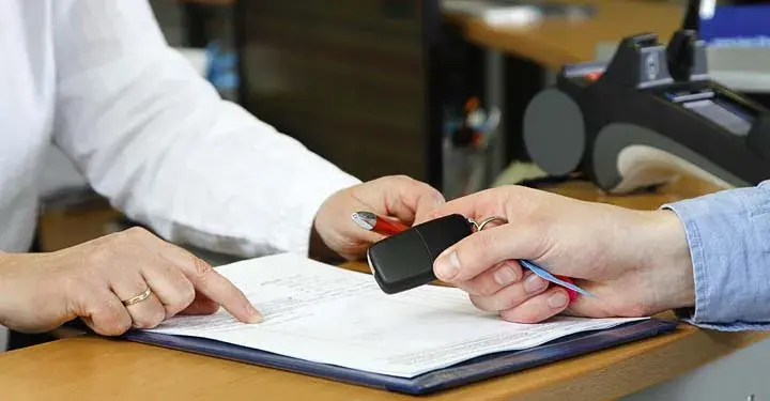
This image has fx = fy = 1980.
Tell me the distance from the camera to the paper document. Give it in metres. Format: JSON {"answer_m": 1.26}
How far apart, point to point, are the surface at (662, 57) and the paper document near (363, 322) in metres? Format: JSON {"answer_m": 0.52}
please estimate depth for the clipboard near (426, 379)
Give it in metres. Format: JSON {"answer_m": 1.13}
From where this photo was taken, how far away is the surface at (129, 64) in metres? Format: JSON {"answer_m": 1.69}
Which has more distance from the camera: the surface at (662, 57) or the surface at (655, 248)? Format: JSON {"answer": "surface at (662, 57)"}
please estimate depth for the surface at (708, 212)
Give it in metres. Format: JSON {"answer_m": 1.29}
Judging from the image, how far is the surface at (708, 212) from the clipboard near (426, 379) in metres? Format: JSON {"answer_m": 0.26}
